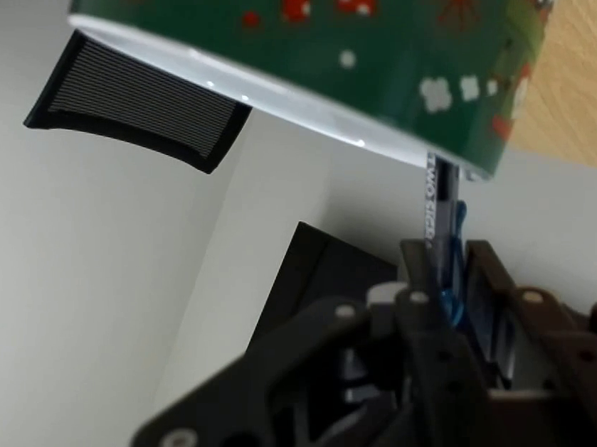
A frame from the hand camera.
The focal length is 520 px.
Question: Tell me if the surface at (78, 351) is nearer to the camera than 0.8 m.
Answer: no

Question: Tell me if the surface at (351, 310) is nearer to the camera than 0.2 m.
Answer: yes

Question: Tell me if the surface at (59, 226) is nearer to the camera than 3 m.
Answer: yes

